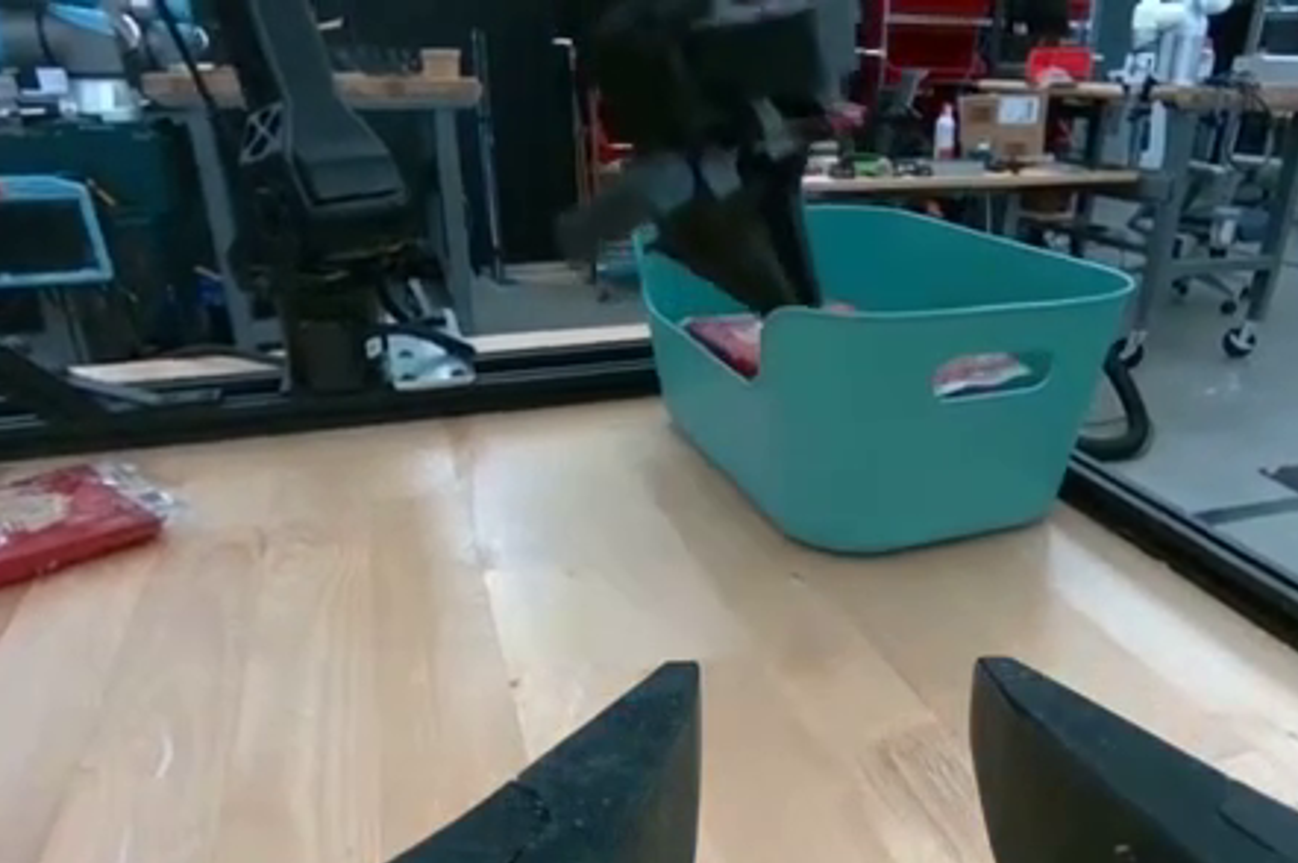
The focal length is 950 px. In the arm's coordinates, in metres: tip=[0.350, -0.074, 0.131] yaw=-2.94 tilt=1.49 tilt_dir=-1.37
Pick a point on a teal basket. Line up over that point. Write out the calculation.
Teal basket: pixel (885, 468)
Going straight down, the gripper lands: below the image
Error right in the image ≈ 0.051 m
Error up in the image ≈ 0.299 m
Image right, in the arm's axes = (cos(yaw), sin(yaw)) = (cos(-2.94), sin(-2.94)) = (-0.980, -0.200)
Image up, in the arm's axes = (-sin(yaw), cos(yaw)) = (0.200, -0.980)
Move = error right · image right + error up · image up = 0.051 · (-0.980, -0.200) + 0.299 · (0.200, -0.980) = (0.010, -0.303) m
Target = tip + move = (0.350, -0.074) + (0.010, -0.303) = (0.360, -0.377) m
Distance to move = √(0.010² + (-0.303)²) = 0.303 m
Lined up already (within 0.02 m)? 0.303 ≥ 0.02, so no
